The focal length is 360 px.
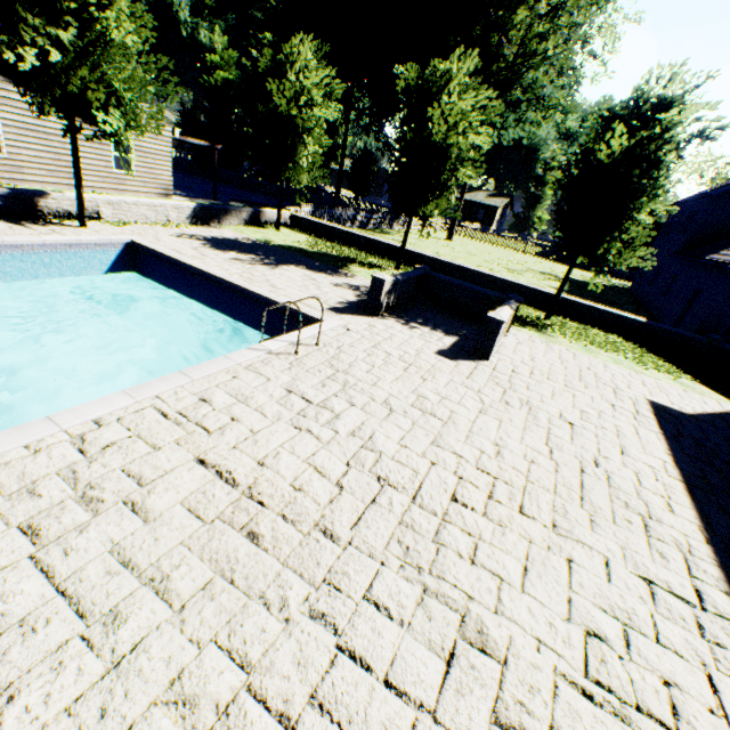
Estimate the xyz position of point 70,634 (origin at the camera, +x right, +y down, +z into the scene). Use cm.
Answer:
(-201, 184, 249)

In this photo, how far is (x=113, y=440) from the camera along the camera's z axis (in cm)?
408

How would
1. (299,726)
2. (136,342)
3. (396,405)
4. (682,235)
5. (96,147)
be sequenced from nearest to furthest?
(299,726), (396,405), (136,342), (96,147), (682,235)

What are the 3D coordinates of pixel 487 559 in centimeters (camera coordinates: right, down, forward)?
(127, 201, 378)

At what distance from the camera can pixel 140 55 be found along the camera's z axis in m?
67.5

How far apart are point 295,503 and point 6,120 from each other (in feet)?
64.3

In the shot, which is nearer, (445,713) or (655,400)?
(445,713)

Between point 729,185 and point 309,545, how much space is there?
28.8 metres

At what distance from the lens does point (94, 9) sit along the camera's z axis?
332 inches

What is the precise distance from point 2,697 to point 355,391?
4739 millimetres

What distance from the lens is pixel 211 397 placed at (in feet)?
17.0

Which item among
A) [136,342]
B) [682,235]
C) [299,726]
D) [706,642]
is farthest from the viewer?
[682,235]

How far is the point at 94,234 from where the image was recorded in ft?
36.3

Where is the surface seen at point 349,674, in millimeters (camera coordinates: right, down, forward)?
(-111, 2234, 2633)

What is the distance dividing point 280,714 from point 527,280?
24486mm

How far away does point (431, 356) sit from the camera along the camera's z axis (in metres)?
8.33

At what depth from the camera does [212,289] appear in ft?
33.9

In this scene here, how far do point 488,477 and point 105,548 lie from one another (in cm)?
429

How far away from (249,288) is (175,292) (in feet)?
10.3

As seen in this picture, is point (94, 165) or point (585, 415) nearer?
point (585, 415)

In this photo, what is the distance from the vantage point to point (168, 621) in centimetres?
268

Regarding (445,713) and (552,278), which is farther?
(552,278)

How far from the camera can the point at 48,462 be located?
12.0 ft
